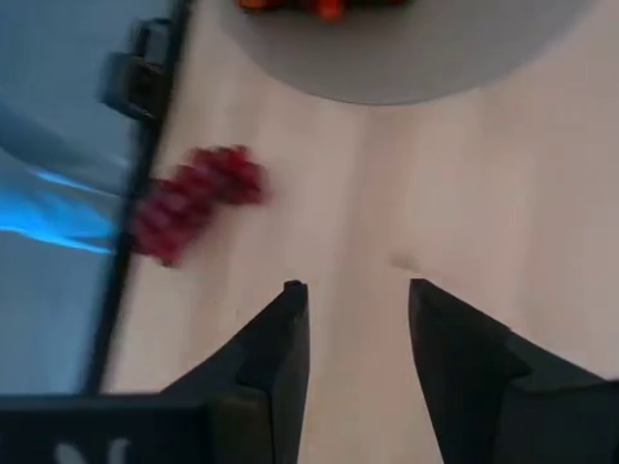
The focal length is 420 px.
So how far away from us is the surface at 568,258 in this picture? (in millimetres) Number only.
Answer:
286
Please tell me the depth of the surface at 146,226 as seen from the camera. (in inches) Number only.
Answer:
12.9
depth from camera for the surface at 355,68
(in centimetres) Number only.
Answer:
35.6
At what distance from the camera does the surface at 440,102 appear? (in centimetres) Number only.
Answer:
33.2
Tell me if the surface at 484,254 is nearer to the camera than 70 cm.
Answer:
yes
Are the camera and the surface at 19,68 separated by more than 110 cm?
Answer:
yes
